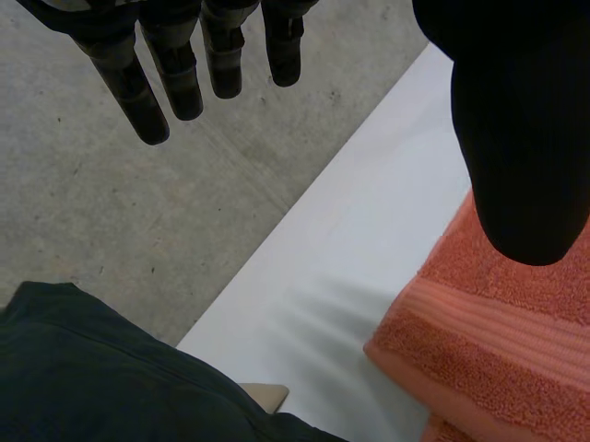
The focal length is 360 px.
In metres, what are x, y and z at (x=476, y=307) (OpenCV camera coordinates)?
(0.109, 0.050, 0.217)

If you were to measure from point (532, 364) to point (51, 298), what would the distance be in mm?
278

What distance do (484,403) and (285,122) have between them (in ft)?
1.677

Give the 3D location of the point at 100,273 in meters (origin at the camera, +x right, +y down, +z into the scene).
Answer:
(-0.263, 0.066, 0.486)

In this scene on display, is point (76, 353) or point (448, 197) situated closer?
point (76, 353)

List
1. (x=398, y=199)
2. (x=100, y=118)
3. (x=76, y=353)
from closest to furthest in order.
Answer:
(x=76, y=353)
(x=398, y=199)
(x=100, y=118)

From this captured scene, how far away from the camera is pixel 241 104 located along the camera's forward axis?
56.6 centimetres

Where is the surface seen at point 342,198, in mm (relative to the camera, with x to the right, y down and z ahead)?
(62, -34, 486)

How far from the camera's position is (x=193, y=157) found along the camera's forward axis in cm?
53.6

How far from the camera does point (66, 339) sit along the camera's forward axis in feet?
0.633

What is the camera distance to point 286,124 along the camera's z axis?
1.978 ft

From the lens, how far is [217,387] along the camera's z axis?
208mm

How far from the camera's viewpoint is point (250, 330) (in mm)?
404

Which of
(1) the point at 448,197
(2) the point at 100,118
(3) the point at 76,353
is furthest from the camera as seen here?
(2) the point at 100,118

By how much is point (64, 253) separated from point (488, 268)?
0.484 metres

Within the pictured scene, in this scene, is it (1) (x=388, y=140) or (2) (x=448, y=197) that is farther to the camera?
(1) (x=388, y=140)

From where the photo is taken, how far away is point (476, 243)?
25.4 cm

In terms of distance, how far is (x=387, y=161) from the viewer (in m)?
0.465

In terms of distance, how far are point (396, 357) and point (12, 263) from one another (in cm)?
46.4

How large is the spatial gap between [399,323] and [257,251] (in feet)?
1.140

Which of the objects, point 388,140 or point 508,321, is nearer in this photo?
point 508,321

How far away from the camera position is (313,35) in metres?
0.621

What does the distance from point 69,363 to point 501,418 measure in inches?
8.12
